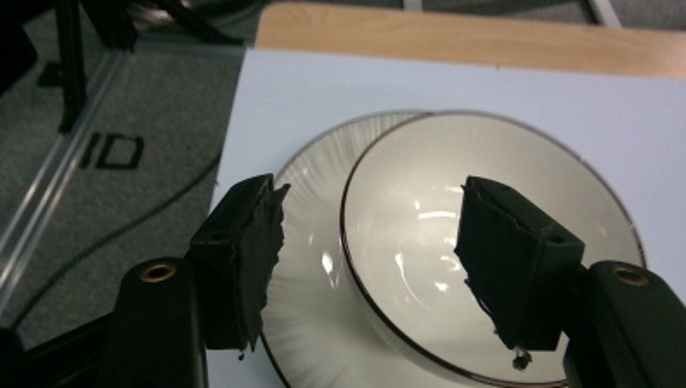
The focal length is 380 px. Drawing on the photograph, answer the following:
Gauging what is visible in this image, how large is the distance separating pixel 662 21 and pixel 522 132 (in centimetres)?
179.4

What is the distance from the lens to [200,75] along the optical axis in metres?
1.130

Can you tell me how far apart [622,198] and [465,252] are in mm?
205

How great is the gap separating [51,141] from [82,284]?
0.433 metres

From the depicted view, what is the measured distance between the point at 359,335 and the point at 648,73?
36.1cm

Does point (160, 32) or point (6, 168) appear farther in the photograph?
point (160, 32)

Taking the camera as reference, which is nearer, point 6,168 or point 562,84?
point 562,84

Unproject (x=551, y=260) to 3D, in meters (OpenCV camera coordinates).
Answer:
(0.040, 0.013, 0.073)

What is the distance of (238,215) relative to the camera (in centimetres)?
8.1

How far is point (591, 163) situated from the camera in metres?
0.257

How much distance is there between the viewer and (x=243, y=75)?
272mm

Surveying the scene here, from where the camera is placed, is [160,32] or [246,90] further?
[160,32]

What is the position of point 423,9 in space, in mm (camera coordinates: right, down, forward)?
(293, -674, 1372)

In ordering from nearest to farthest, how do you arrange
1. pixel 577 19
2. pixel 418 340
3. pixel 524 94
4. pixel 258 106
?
pixel 418 340, pixel 258 106, pixel 524 94, pixel 577 19

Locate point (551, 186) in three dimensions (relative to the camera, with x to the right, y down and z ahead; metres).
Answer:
(0.096, -0.004, 0.174)

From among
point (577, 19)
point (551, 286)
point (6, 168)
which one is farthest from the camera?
point (577, 19)

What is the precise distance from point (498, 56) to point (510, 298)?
12.30 inches

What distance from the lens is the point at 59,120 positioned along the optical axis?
1002mm

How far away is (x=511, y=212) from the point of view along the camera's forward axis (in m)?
0.084

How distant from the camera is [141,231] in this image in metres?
0.859

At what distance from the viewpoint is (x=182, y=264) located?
0.069m

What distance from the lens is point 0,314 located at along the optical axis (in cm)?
74.3

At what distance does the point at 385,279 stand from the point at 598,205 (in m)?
0.101
